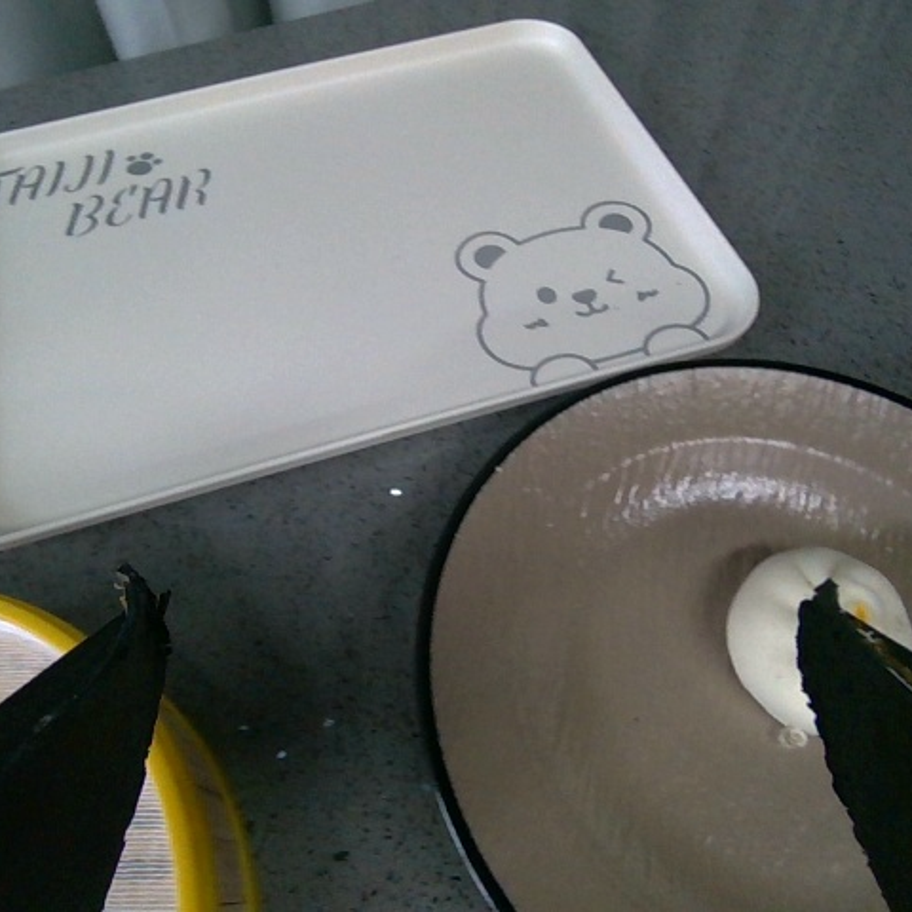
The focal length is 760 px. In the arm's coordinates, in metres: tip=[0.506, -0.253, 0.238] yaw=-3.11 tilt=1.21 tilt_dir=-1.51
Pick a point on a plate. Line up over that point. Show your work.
Plate: at (204, 289)
Going straight down, the gripper lands at: (467, 848)
Gap right in the image ≈ -0.119 m
Gap up in the image ≈ 0.257 m
Image right, in the arm's axes = (cos(yaw), sin(yaw)) = (cos(-3.11), sin(-3.11)) = (-1.000, -0.032)
Image up, in the arm's axes = (-sin(yaw), cos(yaw)) = (0.032, -1.000)
Move = gap right × image right + gap up × image up = -0.119 × (-1.000, -0.032) + 0.257 × (0.032, -1.000) = (0.127, -0.253) m
Goal = tip + move = (0.506, -0.253) + (0.127, -0.253) = (0.633, -0.506) m
Distance to move = √(0.127² + (-0.253)²) = 0.283 m
Lined up already (within 0.02 m)? 0.283 ≥ 0.02, so no
